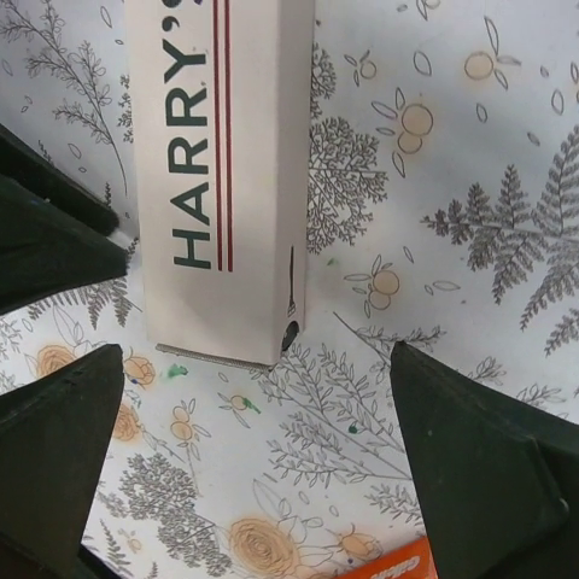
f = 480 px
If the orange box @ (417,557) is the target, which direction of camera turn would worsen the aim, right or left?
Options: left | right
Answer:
left
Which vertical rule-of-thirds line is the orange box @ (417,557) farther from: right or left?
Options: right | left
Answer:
left
